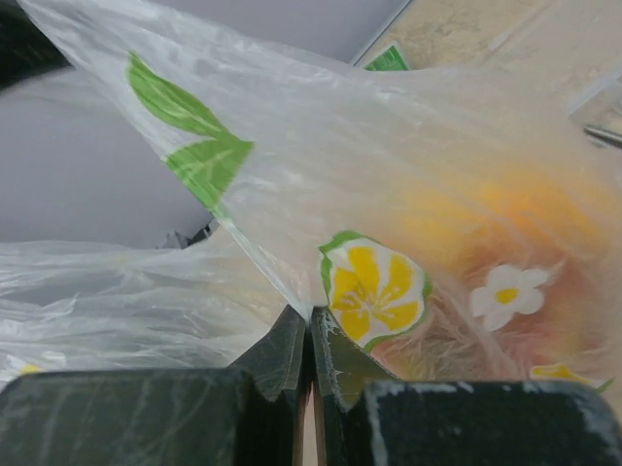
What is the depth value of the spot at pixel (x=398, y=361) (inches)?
6.5 inches.
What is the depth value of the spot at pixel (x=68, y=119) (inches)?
20.7 inches.
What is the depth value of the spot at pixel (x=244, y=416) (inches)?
1.4 inches.
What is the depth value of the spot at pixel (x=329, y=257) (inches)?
5.7 inches.
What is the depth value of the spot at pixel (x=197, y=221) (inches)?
27.4 inches.
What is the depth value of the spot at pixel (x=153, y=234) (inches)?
26.6 inches.
